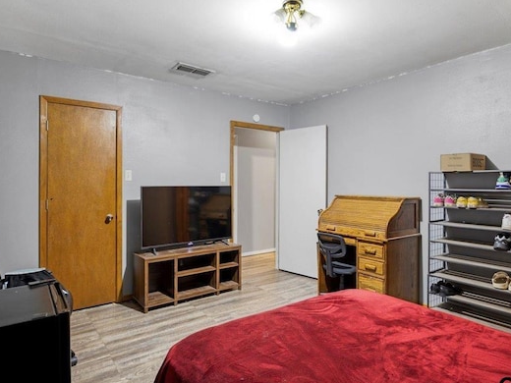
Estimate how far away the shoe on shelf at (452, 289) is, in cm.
319.0
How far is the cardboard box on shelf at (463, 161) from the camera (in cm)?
299.4
